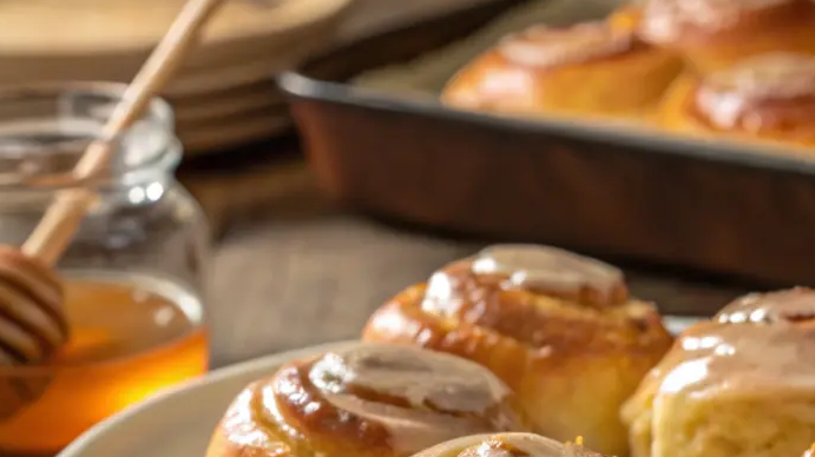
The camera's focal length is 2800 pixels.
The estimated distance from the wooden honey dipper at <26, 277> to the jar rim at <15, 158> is 71 mm.
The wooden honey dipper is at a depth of 735 mm.
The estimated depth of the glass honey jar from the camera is 784 mm.
